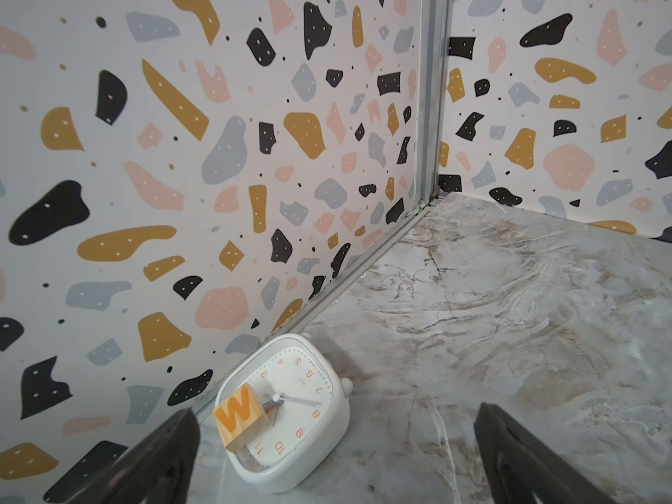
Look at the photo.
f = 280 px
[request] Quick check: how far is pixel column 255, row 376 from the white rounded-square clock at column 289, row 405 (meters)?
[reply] Roughly 0.044 meters.
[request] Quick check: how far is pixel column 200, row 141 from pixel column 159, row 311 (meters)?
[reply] Roughly 0.151 meters.
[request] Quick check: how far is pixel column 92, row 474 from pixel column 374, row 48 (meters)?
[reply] Roughly 0.526 meters.
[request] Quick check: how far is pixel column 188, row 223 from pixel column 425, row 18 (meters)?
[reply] Roughly 0.402 meters.
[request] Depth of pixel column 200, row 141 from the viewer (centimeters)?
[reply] It's about 25.3 centimeters away.
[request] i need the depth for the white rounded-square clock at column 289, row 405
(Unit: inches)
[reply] Estimated at 8.5 inches.
